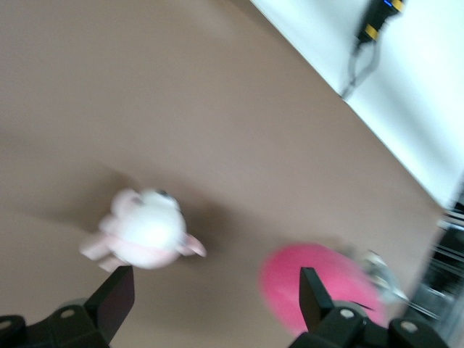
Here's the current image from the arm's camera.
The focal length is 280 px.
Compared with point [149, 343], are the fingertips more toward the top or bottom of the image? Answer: top
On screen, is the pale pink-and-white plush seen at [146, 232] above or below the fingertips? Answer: above
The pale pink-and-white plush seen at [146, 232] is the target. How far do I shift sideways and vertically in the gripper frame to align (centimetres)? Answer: 10.7 left; 3.0 down
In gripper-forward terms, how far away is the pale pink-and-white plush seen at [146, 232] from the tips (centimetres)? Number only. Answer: 20.7
